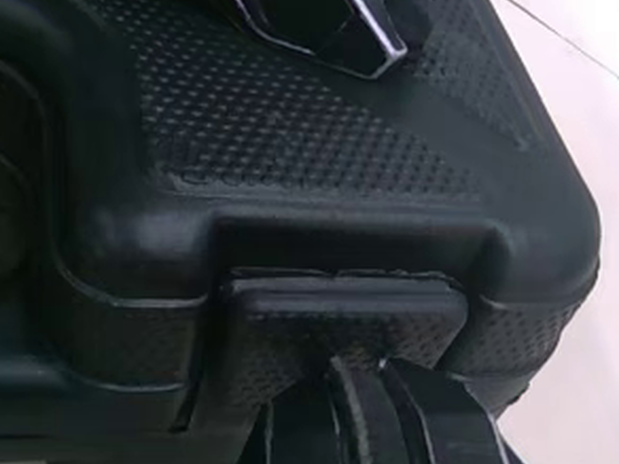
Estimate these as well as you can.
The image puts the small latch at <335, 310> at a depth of 8.6 centimetres.
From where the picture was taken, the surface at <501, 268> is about 9.2 centimetres away.
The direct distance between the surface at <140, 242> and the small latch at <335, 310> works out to 2.1 centimetres.
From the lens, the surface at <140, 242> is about 8.0 centimetres away.
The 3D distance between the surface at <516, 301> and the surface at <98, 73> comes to 5.2 centimetres.
